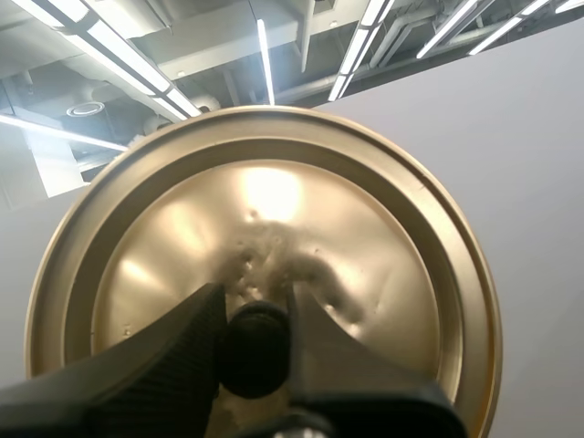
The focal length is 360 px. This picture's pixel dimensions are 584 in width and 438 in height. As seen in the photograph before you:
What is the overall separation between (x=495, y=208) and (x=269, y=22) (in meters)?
3.53

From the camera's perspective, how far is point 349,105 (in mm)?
501

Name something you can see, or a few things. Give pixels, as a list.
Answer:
- lid (365,275)

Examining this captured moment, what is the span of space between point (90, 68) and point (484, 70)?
3.31 metres

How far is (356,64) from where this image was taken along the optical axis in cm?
395.1

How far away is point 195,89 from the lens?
14.268ft

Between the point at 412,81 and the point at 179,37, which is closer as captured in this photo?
the point at 412,81

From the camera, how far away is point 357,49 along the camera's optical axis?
3.56 metres

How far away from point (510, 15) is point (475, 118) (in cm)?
527.8

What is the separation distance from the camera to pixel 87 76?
10.069ft

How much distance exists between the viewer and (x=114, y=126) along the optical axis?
3.94 m

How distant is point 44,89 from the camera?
307.0cm

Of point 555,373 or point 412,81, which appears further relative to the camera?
point 555,373

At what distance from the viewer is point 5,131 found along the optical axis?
10.174 feet

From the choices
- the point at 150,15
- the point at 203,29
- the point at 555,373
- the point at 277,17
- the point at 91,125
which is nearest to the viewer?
the point at 555,373

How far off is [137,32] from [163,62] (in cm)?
114.0

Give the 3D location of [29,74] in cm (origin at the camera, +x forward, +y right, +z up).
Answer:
(277.4, -212.2, 113.5)

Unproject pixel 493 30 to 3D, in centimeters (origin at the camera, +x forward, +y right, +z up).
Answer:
(467.5, 259.2, 249.9)
